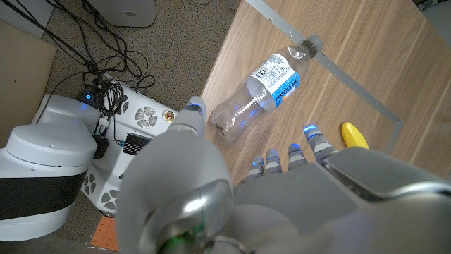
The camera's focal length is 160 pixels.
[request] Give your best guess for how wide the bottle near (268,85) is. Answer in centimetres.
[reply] 6.1 centimetres
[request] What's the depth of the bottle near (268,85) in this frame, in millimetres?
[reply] 227 millimetres
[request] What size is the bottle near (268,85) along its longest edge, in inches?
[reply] 8.4 inches
